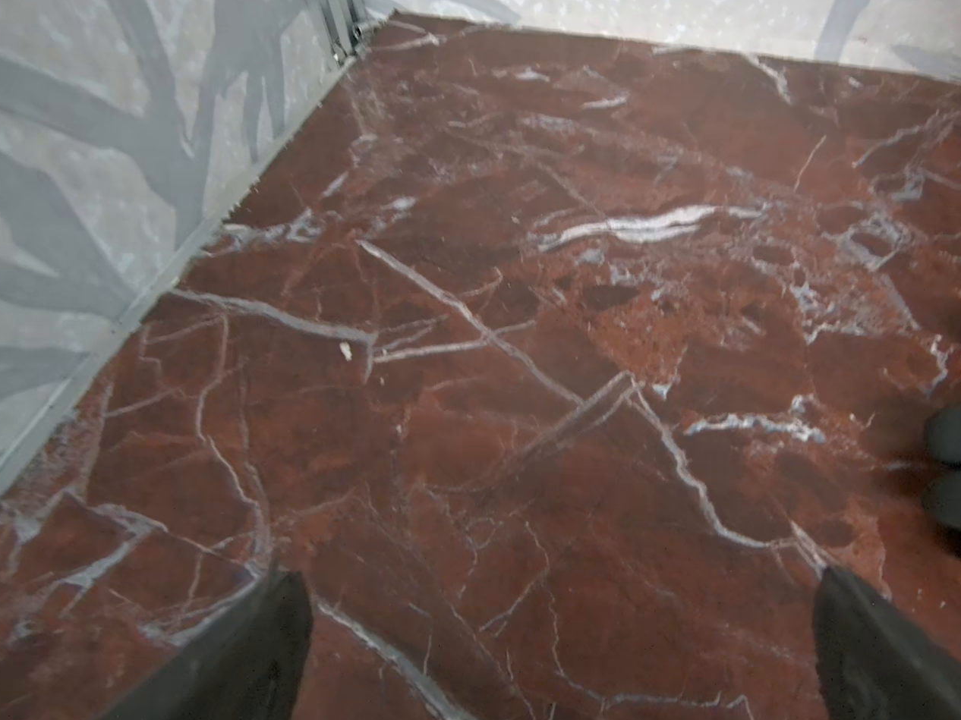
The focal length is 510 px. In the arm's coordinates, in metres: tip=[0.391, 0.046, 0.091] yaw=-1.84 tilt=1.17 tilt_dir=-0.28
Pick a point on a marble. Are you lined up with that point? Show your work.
Marble: pixel (556, 351)
Where the gripper would land if it went straight down: (552, 663)
Gap right in the image ≈ 0.002 m
Gap up in the image ≈ 0.107 m
Image right, in the arm's axes = (cos(yaw), sin(yaw)) = (cos(-1.84), sin(-1.84)) = (-0.266, -0.964)
Image up, in the arm's axes = (-sin(yaw), cos(yaw)) = (0.964, -0.266)
Move = gap right · image right + gap up · image up = 0.002 · (-0.266, -0.964) + 0.107 · (0.964, -0.266) = (0.103, -0.030) m
Goal = tip + move = (0.391, 0.046) + (0.103, -0.030) = (0.494, 0.016) m
Length of the move = √(0.103² + (-0.030)²) = 0.107 m
Lined up (within 0.02 m)? 0.107 ≥ 0.02, so no
